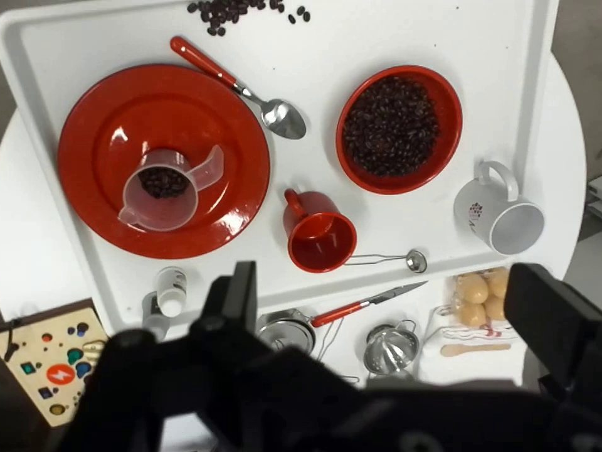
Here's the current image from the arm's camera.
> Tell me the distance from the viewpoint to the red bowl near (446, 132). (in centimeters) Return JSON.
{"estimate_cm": 60.3}
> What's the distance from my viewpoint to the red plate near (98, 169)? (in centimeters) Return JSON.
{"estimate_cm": 57.1}
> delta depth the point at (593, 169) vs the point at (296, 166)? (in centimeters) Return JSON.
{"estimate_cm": 112.1}
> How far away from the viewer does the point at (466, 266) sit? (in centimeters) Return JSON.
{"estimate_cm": 75.3}
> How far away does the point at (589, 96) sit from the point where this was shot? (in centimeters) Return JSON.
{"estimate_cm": 159.3}
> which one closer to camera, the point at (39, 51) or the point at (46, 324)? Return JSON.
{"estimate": "point at (39, 51)"}
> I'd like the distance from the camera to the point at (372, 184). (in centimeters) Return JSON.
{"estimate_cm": 61.0}
